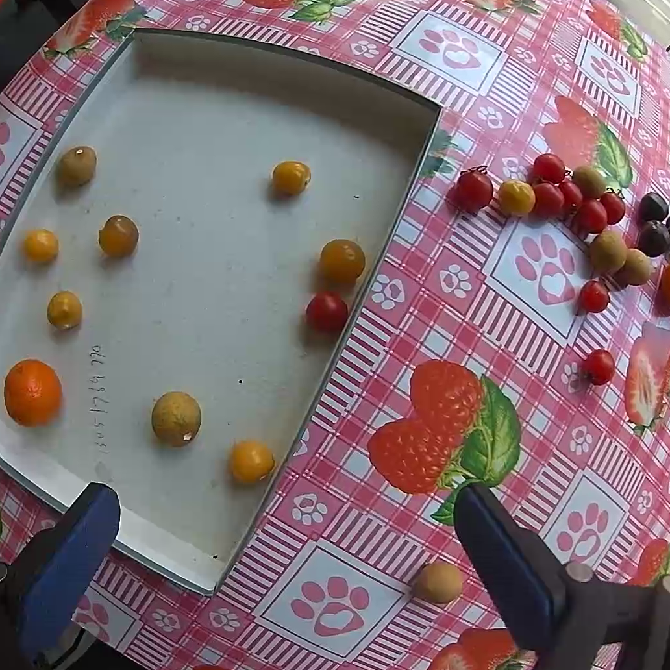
<question>Along the image's horizontal, which way should someone push the yellow fruit at pixel [41, 241] to move it toward the yellow-orange tomato at pixel [340, 256], left or right?</question>
<answer>right</answer>
<question>Counting sideways only, which of the yellow fruit at pixel [41, 241] or the yellow-orange tomato at pixel [340, 256] sits farther from the right side of the frame?</question>
<answer>the yellow fruit</answer>
<question>Would the orange at pixel [30, 385] be on the left or right hand side of a person facing the camera head-on?</question>
<answer>right</answer>
<question>For someone behind the camera facing the same way, is the orange at pixel [30, 385] on their right-hand side?</question>
<answer>no</answer>
